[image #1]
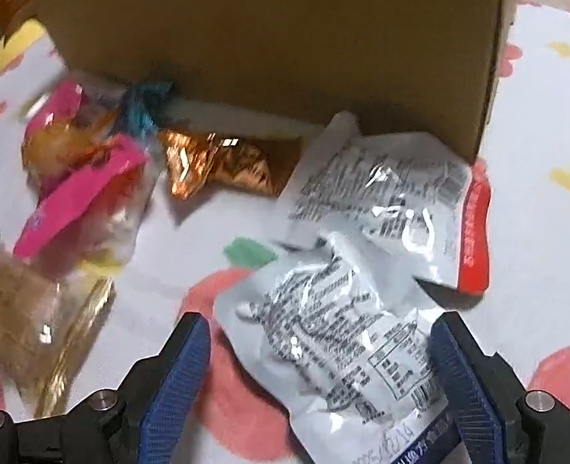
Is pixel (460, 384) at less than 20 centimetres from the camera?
yes

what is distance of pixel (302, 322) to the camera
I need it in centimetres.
11.8 centimetres

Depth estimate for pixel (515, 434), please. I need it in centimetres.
6.4 centimetres

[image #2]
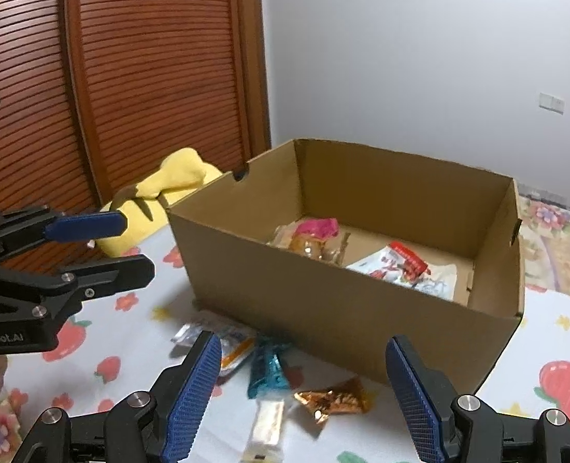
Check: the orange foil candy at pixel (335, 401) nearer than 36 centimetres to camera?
yes

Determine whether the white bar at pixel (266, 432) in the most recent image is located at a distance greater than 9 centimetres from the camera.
yes

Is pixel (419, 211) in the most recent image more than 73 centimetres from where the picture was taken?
no

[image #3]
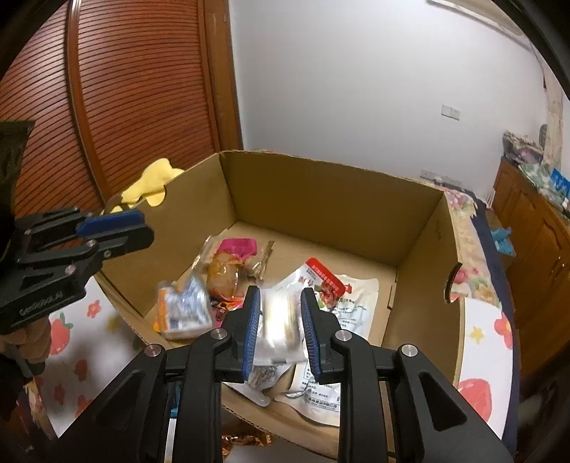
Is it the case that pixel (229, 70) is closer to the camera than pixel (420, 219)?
no

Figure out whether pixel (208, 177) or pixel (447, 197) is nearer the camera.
pixel (447, 197)

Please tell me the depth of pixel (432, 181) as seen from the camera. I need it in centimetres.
154.0 centimetres

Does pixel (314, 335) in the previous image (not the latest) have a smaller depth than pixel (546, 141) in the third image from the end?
no

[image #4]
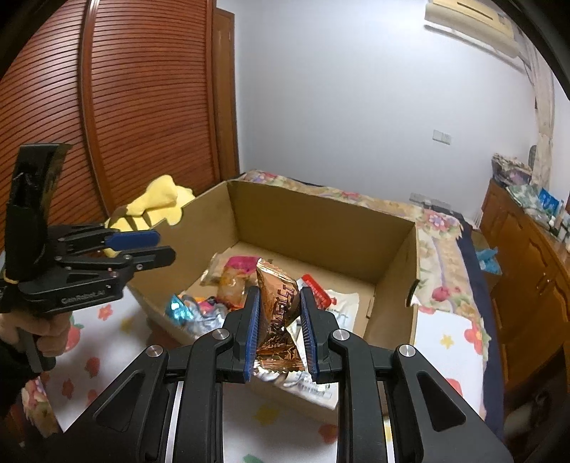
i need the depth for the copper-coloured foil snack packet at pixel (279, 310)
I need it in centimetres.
10.5 centimetres

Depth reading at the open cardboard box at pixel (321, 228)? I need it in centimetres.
31.7 centimetres

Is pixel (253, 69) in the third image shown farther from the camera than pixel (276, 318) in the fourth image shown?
yes

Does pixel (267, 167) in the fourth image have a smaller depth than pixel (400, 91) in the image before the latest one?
no

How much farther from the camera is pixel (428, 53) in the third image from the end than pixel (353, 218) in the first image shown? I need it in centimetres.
141.4 centimetres

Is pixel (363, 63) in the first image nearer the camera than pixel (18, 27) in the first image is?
yes

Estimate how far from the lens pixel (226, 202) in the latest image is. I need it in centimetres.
36.5 centimetres

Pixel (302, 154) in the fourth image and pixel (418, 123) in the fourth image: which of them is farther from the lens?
pixel (302, 154) in the fourth image

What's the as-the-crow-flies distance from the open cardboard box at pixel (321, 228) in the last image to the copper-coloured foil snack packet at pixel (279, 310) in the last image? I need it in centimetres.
22.5 centimetres

